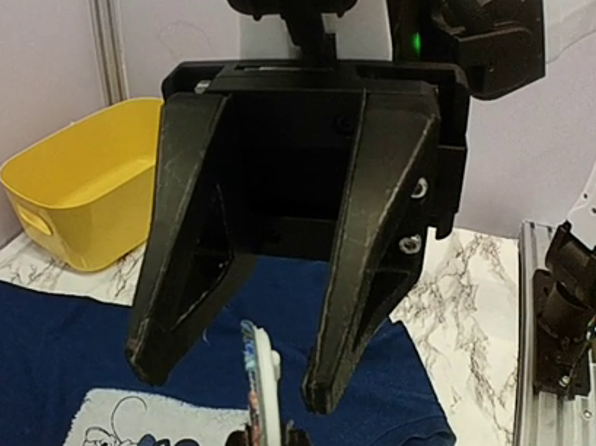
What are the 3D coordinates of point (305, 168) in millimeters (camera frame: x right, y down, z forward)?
(2, -18, 159)

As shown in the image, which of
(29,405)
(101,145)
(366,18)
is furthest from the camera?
(101,145)

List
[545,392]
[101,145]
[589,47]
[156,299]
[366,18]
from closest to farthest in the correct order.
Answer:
[156,299]
[366,18]
[545,392]
[589,47]
[101,145]

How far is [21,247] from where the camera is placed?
644 mm

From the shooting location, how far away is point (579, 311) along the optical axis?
0.469 meters

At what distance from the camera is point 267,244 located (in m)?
0.174

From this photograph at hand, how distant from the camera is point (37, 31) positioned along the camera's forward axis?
0.629 m

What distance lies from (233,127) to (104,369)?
1.396ft

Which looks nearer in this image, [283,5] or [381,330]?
[283,5]

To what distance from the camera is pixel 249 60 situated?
0.170 meters

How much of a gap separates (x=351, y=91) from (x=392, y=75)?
2.7cm

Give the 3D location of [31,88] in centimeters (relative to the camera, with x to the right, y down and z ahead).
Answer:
(-40.3, -20.2, 65.0)

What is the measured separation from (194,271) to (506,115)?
609 mm

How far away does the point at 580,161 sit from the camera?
0.630 m

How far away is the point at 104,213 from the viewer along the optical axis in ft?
1.865

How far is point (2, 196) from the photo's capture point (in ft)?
2.104

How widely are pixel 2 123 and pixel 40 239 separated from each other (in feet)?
0.598

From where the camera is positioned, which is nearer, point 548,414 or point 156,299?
point 156,299

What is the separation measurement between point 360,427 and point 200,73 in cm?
37.8

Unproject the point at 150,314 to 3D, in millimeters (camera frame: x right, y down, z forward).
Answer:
(-34, 21, 109)

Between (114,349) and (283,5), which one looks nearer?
(283,5)

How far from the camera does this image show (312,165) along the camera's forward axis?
0.158 metres

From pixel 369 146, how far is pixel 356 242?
2.7cm
